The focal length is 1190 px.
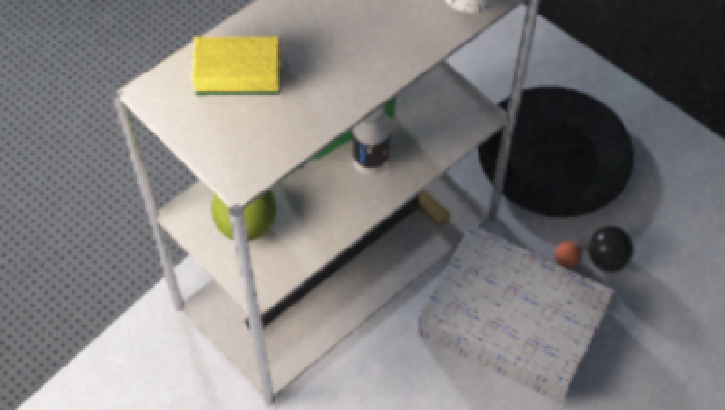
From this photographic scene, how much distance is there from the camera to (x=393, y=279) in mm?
1693

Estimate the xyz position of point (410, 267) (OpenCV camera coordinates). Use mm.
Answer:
(69, 90, 1703)

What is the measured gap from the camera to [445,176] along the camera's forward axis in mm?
1784

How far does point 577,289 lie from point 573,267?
76mm

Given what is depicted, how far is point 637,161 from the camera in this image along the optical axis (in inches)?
71.24

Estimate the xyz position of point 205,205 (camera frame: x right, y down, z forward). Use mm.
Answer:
(-191, 2, 1468)

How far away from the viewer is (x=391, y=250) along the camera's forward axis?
1718 millimetres

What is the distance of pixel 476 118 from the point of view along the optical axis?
60.60 inches

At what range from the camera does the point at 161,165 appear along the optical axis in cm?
280.5

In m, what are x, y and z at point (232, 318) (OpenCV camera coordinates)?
(-0.180, 0.158, 1.660)

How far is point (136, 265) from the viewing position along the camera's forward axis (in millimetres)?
2666

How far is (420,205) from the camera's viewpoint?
1735mm

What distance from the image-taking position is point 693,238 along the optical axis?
173.8cm
